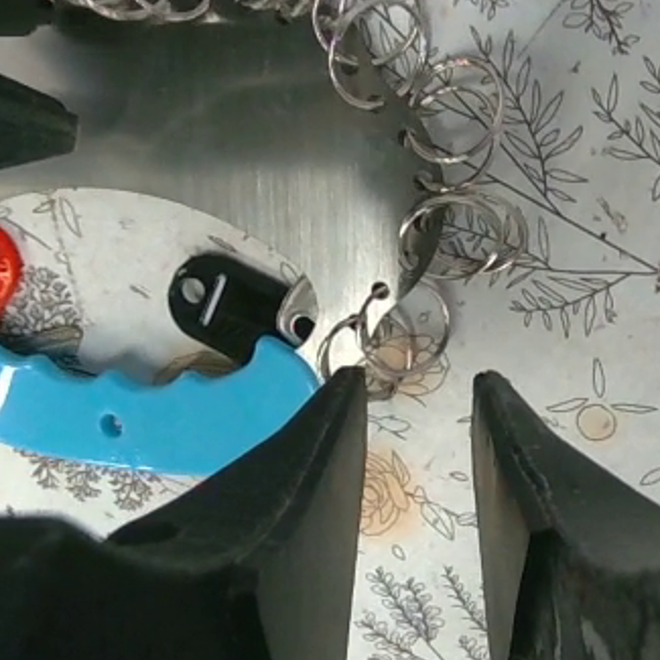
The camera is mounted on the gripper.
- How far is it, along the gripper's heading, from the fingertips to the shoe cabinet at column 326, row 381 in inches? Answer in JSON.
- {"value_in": null}
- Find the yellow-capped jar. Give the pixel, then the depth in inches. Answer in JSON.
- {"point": null, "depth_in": null}
